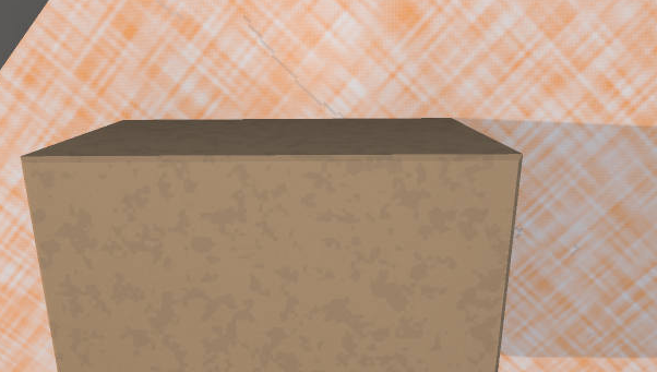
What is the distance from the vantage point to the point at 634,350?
138 mm

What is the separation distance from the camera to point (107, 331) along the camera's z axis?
84mm

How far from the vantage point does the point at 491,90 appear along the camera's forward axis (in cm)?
12.1

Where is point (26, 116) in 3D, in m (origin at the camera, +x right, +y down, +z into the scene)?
(-0.070, -0.016, 0.120)

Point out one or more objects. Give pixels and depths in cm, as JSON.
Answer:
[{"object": "box", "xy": [276, 283], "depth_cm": 8.2}]

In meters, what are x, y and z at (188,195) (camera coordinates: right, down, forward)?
(-0.021, 0.002, 0.079)

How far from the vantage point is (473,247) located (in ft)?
0.267

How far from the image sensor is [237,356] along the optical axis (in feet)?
0.280

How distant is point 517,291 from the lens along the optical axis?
13.3 centimetres

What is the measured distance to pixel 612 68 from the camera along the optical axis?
120 mm

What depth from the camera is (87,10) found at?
11.5 cm

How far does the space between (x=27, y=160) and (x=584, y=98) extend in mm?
113

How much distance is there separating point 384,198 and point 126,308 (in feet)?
0.148
